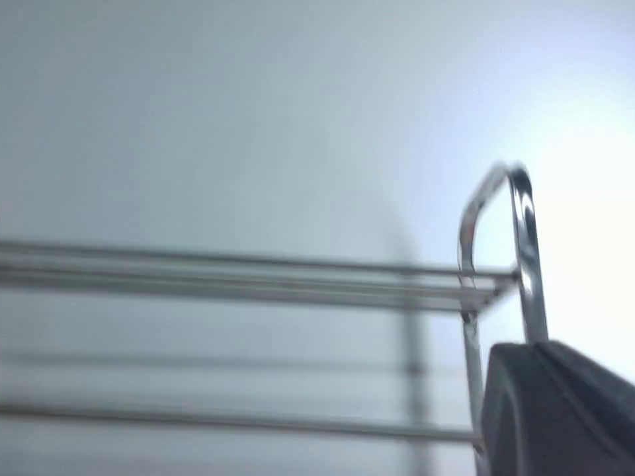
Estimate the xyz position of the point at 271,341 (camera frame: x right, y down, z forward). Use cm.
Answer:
(-6.8, 15.3, 87.8)

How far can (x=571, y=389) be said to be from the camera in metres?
0.104

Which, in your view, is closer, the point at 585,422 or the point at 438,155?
the point at 585,422

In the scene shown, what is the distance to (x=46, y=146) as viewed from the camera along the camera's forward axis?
37.80 inches

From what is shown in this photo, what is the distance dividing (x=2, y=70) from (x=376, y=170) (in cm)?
65.4

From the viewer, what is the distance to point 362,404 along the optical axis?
0.858 metres

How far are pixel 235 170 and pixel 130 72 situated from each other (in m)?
0.255

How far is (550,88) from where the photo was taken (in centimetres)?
105.9

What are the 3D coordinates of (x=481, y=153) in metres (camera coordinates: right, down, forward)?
(0.270, -0.140, 1.014)

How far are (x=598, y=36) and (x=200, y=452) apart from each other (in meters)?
0.969

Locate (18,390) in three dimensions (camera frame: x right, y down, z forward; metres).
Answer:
(-0.438, 0.223, 0.853)

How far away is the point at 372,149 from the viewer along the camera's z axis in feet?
3.288

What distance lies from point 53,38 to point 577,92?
903 mm

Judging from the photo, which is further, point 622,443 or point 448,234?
point 448,234

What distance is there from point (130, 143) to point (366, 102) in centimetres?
40.0

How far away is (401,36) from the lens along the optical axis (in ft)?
3.496

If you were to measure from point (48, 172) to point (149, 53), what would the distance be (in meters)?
0.268

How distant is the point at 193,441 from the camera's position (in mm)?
872

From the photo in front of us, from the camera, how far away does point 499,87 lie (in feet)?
3.451

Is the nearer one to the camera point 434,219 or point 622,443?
point 622,443

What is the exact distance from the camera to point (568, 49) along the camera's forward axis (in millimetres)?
1083
